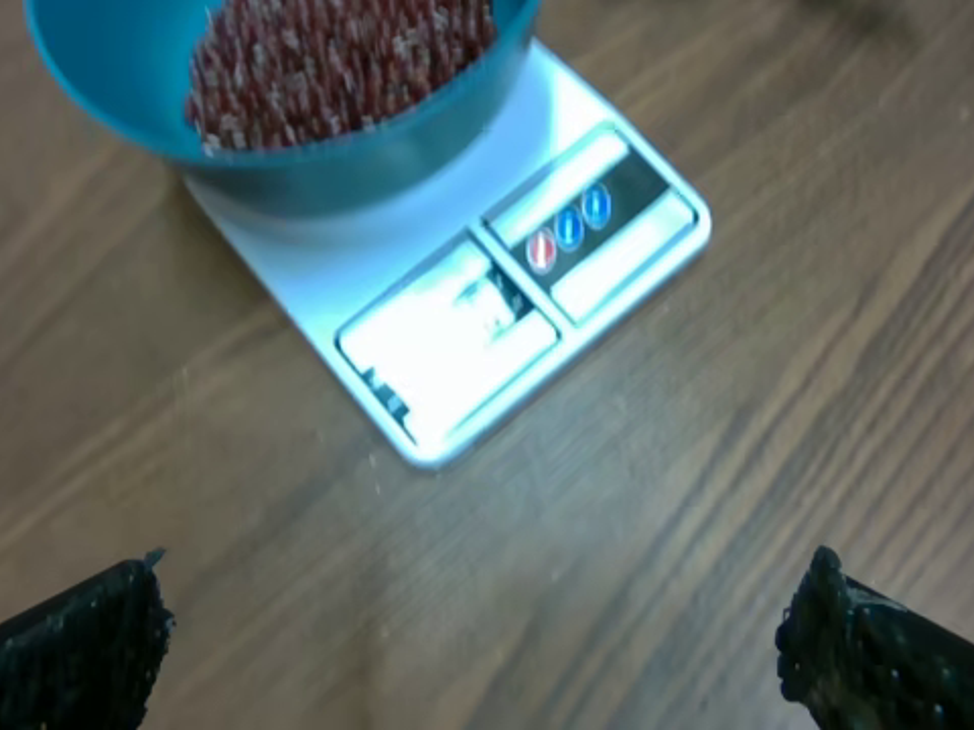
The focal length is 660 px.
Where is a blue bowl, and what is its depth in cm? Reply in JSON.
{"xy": [116, 43], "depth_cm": 22.9}
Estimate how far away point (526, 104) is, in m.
0.268
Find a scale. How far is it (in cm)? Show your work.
Position in the image: (451, 286)
Opposite edges: (304, 334), (596, 92)
Size in the image = √((596 - 304)² + (334 - 92)²) = 379 px
Physical size ≈ 15.2 cm
Depth = focal length × physical size / size in the image = 660 × 15.2 / 379 = 26.5 cm
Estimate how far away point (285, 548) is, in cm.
24.5
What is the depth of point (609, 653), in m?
0.227
